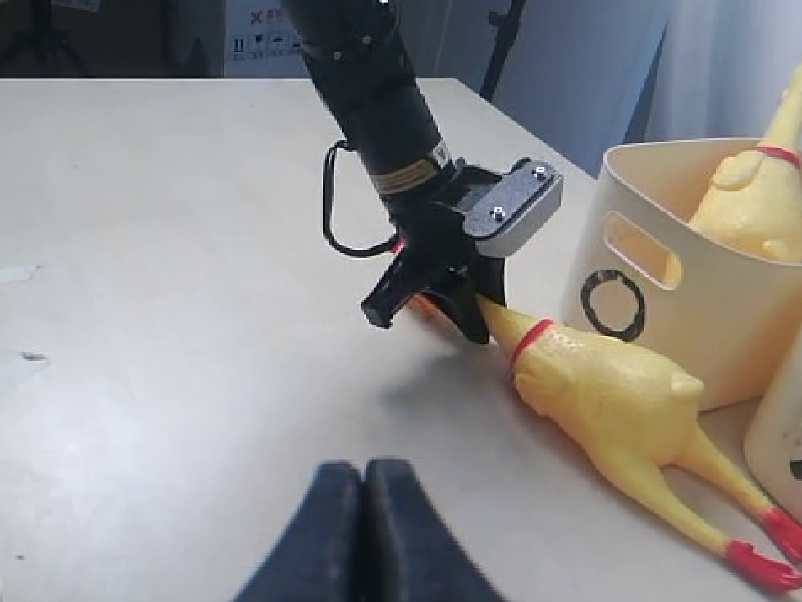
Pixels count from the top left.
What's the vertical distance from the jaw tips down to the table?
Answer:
The tips are 28.3 centimetres up.
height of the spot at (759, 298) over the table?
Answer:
It's 11.6 centimetres up.
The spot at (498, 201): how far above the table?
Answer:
It's 15.4 centimetres up.
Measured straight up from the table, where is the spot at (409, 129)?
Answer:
Its height is 18.1 centimetres.
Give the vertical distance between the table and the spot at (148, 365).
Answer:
It's 0.0 centimetres up.
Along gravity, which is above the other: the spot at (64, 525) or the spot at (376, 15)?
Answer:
It's the spot at (376, 15).
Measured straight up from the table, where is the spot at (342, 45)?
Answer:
Its height is 22.8 centimetres.
